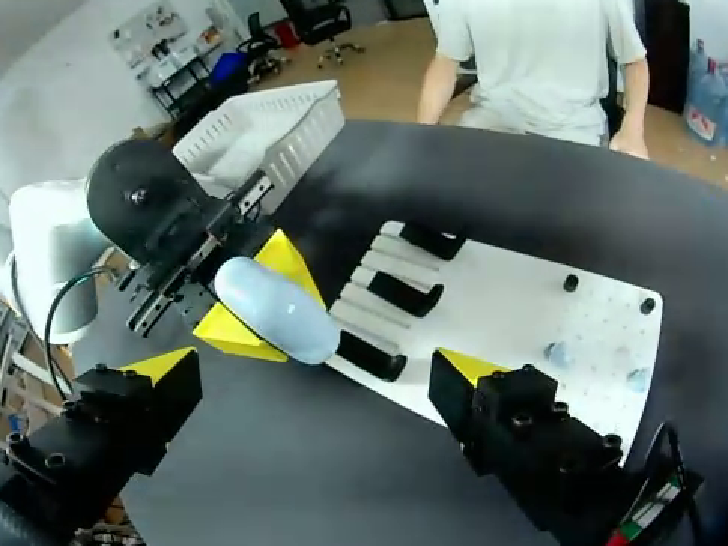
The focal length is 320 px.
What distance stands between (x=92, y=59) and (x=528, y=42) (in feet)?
14.613

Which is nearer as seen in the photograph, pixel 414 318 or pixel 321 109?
pixel 414 318

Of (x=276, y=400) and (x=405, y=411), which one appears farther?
(x=276, y=400)

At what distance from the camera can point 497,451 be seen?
0.067m

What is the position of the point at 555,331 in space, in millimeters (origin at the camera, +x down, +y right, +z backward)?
(49, 153, -218)

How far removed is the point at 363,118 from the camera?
1861 mm

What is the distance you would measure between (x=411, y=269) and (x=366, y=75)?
2490 millimetres

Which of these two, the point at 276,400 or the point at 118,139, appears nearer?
the point at 276,400

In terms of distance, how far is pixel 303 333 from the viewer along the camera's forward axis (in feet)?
0.367

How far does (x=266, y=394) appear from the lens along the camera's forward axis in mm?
284

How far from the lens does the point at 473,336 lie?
243mm

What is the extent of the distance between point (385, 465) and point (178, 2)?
498.8 cm

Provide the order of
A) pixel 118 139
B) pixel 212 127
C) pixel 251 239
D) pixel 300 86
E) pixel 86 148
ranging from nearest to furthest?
pixel 251 239, pixel 300 86, pixel 212 127, pixel 86 148, pixel 118 139

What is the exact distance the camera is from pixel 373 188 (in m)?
0.386

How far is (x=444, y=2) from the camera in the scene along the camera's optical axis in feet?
1.709

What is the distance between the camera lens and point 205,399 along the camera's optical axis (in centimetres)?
30.2

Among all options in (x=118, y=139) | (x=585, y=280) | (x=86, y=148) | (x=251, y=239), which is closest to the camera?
(x=251, y=239)

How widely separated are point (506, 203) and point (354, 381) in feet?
0.752

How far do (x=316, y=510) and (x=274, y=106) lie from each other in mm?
645

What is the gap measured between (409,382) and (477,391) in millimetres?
170

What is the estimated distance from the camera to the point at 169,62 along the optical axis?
266.8 centimetres

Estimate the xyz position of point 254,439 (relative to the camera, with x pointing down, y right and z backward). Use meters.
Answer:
(0.162, -0.098, -0.261)

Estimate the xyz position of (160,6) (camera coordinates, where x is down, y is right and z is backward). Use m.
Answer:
(-3.441, -2.548, -2.369)
